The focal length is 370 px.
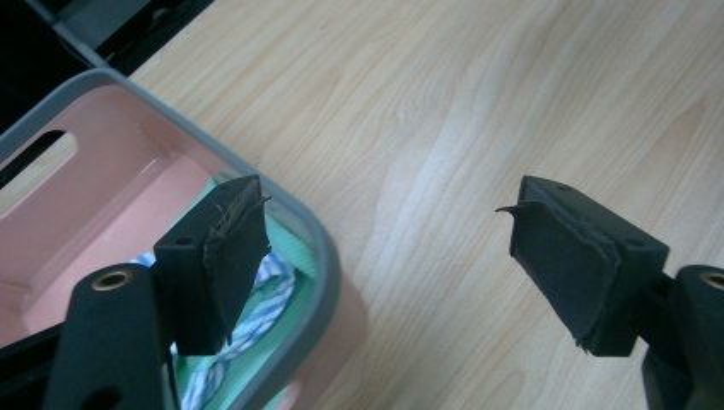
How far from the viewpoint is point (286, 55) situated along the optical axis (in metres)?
0.355

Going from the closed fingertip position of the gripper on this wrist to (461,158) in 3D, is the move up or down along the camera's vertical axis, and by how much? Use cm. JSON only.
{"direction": "up", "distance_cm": 3.3}

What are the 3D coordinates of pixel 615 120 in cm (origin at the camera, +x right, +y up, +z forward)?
(15.7, 5.3, 22.8)

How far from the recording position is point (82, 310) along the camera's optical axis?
0.062 metres

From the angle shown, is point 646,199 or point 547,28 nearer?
point 646,199

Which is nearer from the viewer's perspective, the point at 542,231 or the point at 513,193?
the point at 542,231

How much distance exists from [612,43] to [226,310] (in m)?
0.301

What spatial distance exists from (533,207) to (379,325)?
5.43 inches

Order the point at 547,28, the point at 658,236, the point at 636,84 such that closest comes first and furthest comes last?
1. the point at 658,236
2. the point at 636,84
3. the point at 547,28

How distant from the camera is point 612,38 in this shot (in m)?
0.258

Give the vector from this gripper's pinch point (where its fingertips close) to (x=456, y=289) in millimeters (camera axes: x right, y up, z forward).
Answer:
(43, -45, 96)

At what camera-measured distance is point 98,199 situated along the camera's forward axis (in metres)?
0.306

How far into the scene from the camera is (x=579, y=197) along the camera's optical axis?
89 mm

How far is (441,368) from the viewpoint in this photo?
0.191m

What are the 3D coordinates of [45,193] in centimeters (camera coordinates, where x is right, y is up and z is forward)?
(-24.0, 0.9, 27.8)

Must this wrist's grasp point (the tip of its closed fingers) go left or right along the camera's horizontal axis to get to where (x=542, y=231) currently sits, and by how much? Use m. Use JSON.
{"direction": "right", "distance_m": 0.035}

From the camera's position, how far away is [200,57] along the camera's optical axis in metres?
0.397

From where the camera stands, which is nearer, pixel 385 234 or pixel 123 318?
pixel 123 318

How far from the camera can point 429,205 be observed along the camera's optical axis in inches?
9.30

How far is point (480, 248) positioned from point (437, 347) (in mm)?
61

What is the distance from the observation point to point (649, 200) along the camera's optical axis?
200mm

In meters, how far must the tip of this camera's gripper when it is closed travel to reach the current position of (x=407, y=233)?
0.123

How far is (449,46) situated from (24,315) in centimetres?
39.2

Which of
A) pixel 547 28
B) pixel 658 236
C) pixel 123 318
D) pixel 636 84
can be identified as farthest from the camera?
pixel 547 28

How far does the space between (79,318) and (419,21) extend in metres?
0.334

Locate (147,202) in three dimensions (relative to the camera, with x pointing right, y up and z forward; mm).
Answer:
(-177, 2, 304)

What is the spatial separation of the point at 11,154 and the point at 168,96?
15.1 cm
